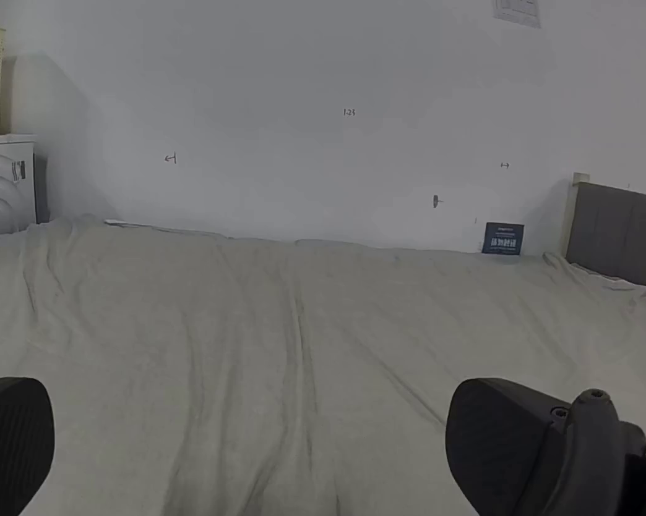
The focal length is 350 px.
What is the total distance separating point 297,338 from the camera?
595 mm

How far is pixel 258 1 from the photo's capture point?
1011 millimetres

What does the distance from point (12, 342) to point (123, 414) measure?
0.253m

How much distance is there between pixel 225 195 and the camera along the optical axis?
4.015 ft

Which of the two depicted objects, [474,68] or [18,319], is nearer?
[18,319]

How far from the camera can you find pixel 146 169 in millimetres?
1187

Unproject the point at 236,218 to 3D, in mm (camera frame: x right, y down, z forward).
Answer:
(-315, -143, 1249)

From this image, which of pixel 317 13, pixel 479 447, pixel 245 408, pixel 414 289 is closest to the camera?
pixel 479 447

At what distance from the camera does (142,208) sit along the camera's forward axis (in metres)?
1.231

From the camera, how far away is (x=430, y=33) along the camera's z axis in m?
1.067

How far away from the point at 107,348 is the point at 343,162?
3.168 feet

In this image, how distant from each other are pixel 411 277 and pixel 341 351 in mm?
434

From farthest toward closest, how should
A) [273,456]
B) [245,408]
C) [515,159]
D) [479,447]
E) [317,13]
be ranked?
[515,159] → [317,13] → [245,408] → [273,456] → [479,447]

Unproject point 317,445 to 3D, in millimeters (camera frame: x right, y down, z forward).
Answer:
(3, 219, 380)

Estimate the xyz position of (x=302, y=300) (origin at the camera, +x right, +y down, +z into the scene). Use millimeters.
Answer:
(-40, 90, 740)

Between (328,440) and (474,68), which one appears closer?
(328,440)

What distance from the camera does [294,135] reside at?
3.832 ft

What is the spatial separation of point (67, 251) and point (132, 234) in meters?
0.249

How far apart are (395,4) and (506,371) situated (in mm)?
1181

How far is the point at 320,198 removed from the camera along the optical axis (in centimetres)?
123.5

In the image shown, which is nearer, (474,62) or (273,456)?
(273,456)

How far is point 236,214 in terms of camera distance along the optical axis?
1.243 m

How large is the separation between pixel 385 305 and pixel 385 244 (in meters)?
0.559
